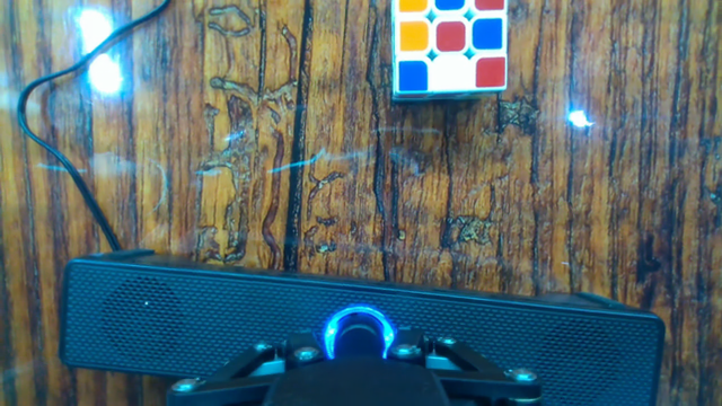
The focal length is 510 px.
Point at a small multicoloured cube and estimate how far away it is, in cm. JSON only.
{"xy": [449, 32], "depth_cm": 25.1}
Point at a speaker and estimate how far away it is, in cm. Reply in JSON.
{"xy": [164, 315], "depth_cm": 27.1}
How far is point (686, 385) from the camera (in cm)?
32.7
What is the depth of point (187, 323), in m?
0.27
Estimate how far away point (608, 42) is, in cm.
30.4
